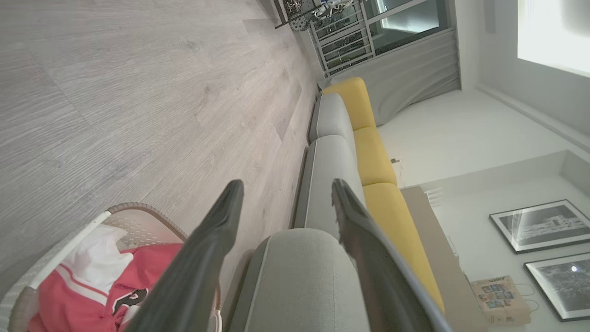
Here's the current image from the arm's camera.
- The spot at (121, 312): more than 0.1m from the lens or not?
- Yes
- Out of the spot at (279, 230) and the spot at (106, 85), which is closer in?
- For the spot at (279, 230) versus the spot at (106, 85), closer to the camera is the spot at (106, 85).
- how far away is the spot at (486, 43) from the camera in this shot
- The distance between the camera and the spot at (486, 43) comes out to 3.098m.
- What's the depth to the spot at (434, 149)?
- The z-distance from the camera to the spot at (434, 149) is 2.630m.
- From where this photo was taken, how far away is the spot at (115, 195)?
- The spot at (115, 195) appears at a camera distance of 0.469m.
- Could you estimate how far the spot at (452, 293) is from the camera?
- The distance between the lens and the spot at (452, 293) is 1.343m.
